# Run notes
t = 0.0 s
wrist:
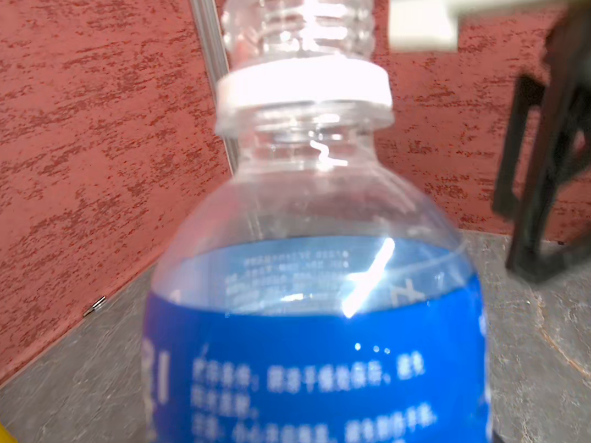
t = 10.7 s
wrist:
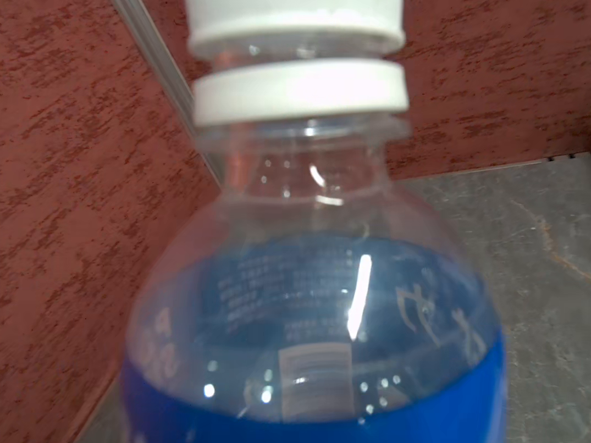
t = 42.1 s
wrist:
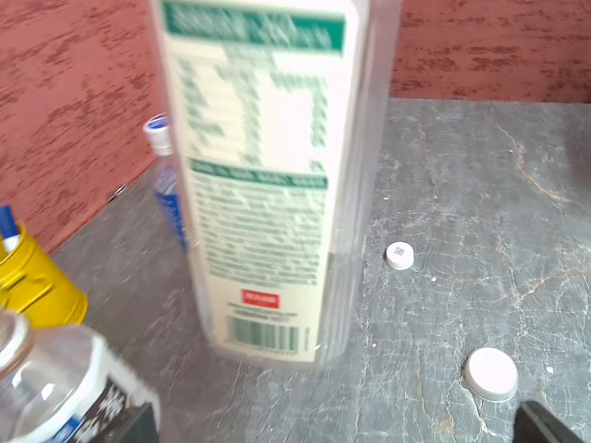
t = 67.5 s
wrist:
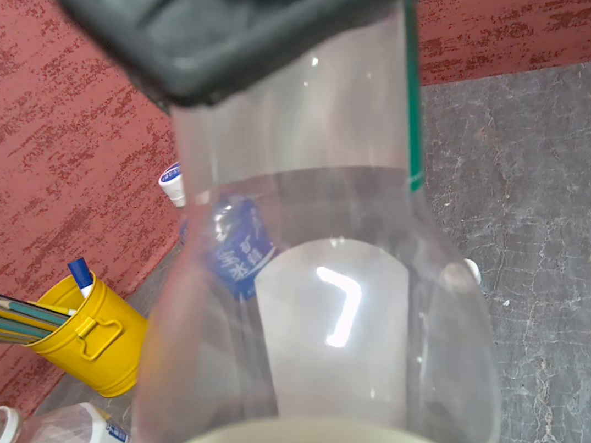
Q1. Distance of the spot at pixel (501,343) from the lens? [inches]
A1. 11.5 inches.

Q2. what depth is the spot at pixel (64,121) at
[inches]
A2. 21.9 inches.

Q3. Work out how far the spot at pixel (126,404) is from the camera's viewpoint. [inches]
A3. 17.9 inches.

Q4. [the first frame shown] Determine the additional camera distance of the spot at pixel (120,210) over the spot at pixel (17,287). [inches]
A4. 4.5 inches.

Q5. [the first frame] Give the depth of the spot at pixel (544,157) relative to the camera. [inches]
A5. 4.9 inches.

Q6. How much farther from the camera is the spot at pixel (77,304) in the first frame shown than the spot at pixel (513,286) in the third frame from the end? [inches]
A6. 7.2 inches.

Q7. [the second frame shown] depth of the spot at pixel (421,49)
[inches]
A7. 22.9 inches.

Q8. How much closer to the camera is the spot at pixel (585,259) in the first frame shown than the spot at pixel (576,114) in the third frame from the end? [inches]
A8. 17.0 inches.

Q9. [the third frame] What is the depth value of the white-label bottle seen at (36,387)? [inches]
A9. 7.1 inches.

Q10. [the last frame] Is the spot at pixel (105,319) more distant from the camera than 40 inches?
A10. Nope.

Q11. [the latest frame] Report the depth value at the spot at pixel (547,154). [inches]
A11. 15.8 inches.

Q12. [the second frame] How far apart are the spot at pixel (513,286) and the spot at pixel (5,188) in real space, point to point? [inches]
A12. 25.6 inches.

